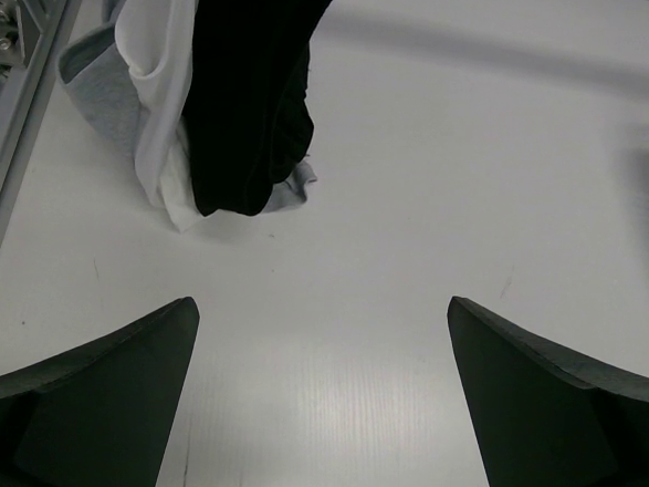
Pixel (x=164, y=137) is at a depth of 29.7 cm.
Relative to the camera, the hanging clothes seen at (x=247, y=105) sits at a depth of 27.9 cm.
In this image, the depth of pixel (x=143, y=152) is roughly 31.7 cm.
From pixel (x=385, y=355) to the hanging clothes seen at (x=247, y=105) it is 23.7 cm.
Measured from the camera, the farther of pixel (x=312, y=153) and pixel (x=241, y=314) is pixel (x=312, y=153).
